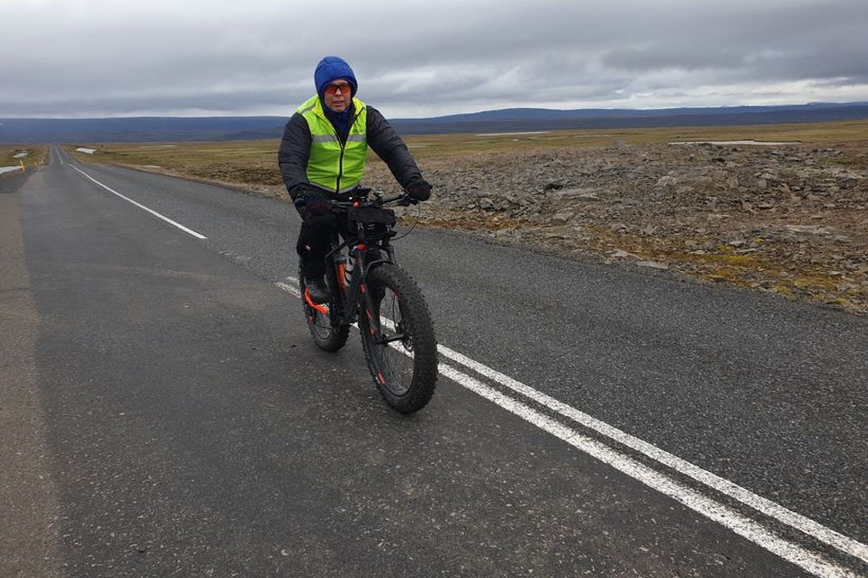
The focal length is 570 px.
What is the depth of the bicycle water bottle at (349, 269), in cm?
438.3
